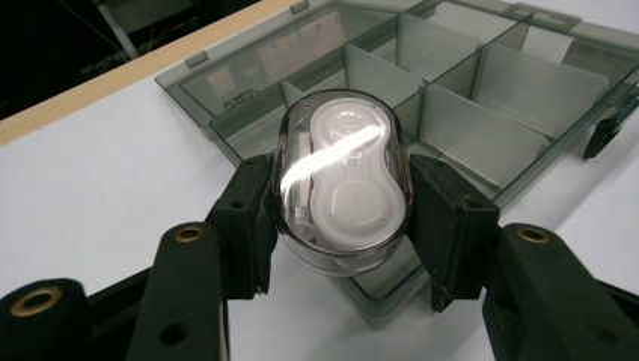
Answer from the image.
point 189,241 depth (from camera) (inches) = 2.7
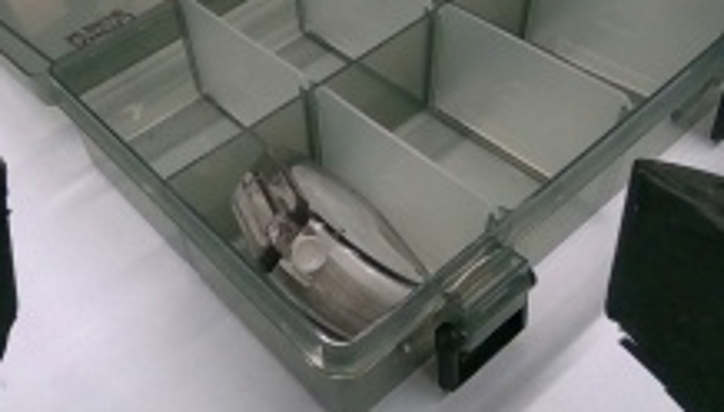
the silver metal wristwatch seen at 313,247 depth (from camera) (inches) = 6.0
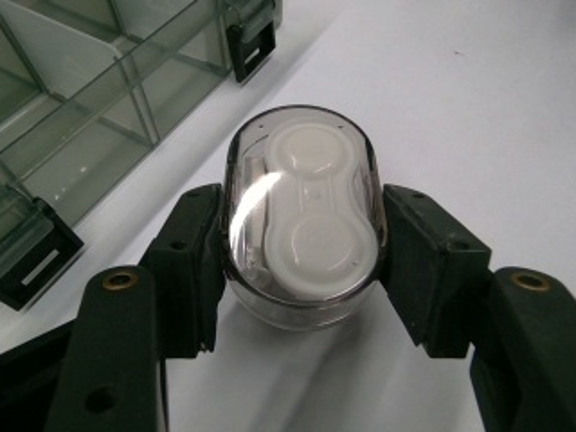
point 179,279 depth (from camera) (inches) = 2.8
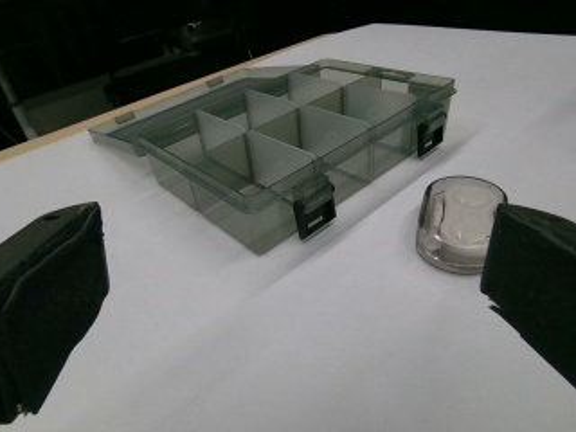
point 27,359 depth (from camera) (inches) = 2.4
